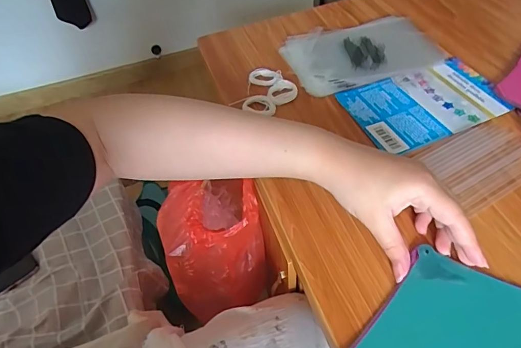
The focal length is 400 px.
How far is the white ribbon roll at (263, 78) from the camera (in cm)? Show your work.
Edge pixels: (249, 74), (281, 79)
Physical span: about 4.4 cm
Span in the image = sqrt((281 - 249)^2 + (79 - 74)^2) = 32 px
Distance = focal length * physical span / span in the image = 400 * 4.4 / 32 = 55.0 cm
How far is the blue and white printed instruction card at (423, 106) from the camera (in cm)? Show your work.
Edge pixels: (335, 95), (511, 109)
Physical span: about 21.5 cm
Span in the image = sqrt((511 - 335)^2 + (109 - 95)^2) = 177 px
Distance = focal length * physical span / span in the image = 400 * 21.5 / 177 = 48.6 cm
